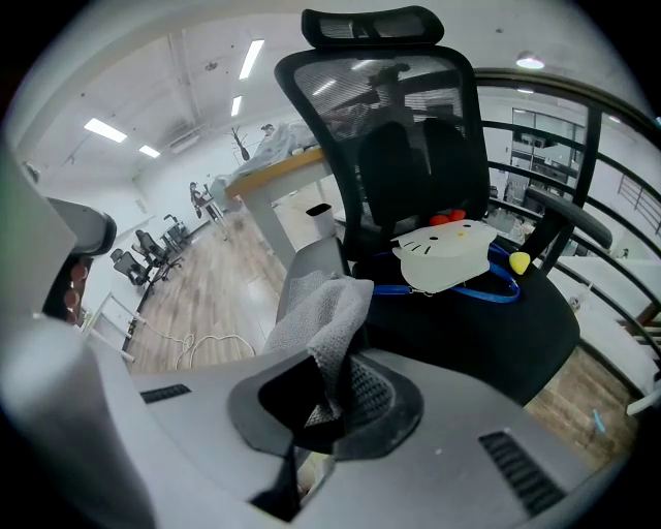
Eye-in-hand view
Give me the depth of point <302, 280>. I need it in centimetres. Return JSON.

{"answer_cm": 16.1}

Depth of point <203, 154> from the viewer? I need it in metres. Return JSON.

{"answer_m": 2.967}

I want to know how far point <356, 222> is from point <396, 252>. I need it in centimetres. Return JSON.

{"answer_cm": 15.0}

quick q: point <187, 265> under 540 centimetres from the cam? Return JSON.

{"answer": true}

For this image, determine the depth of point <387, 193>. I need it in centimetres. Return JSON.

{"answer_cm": 33.4}

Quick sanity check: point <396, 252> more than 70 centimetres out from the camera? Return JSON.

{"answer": false}

